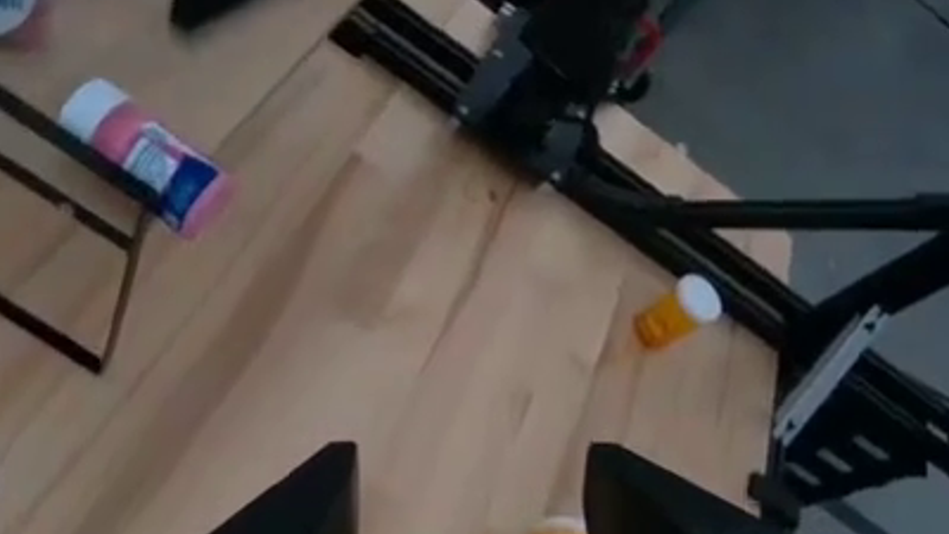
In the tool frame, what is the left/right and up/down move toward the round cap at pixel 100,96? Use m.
It's 0.152 metres left and 0.045 metres up in the gripper's frame.
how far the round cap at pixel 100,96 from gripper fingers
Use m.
0.314 metres in a straight line.
